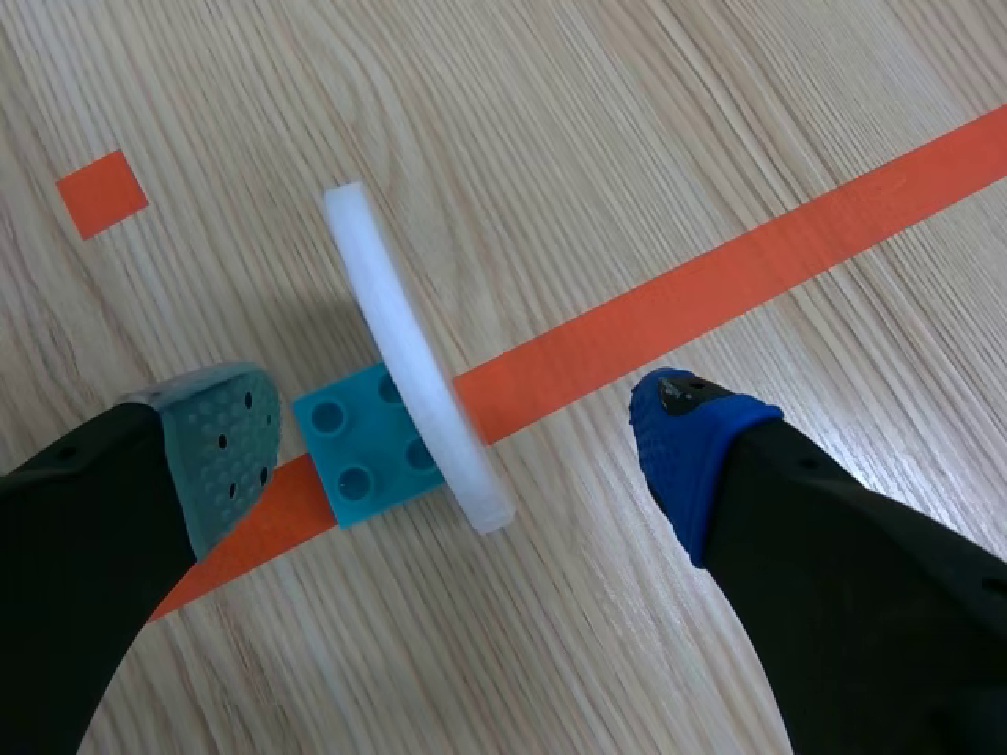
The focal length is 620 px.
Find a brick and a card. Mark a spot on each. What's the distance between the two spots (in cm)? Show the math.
Brick: pixel (364, 455), depth ≈ 14.0 cm
Card: pixel (413, 364), depth ≈ 7.9 cm
Difference in the image plane ≈ 2.9 cm
Depth difference = 14.0 − 7.9 = 6.1 cm
Straight-line distance = √(difference in the image plane² + depth difference²) = √(2.9² + 6.1²) = 6.8 cm
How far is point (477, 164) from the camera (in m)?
0.180
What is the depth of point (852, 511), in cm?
7.5
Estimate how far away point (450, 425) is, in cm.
8.3
